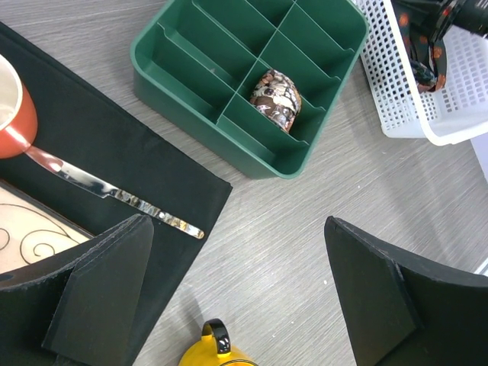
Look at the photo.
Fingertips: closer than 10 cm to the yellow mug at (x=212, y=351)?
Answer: no
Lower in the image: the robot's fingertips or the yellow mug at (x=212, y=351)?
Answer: In the image, the yellow mug at (x=212, y=351) appears lower than the robot's fingertips.
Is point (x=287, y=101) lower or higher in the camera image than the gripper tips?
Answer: In the camera image, point (x=287, y=101) appears higher than the gripper tips.
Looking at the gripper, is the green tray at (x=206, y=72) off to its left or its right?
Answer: Compared with the jaws, the green tray at (x=206, y=72) is off to the left.
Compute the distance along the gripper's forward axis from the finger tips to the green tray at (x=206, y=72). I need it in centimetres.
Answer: The fingertips would draw level with the green tray at (x=206, y=72) after a forward move of 24.7 cm.
